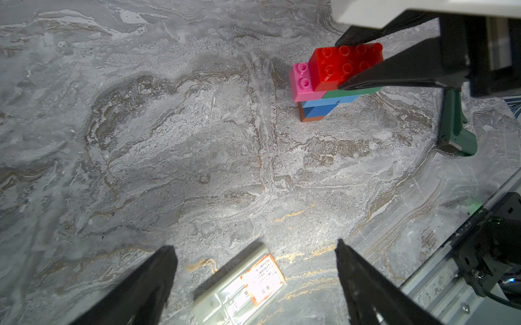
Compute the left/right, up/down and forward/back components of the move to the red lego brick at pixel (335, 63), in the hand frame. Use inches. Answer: 2.9 inches to the right / 3.2 inches up / 4.9 inches forward.
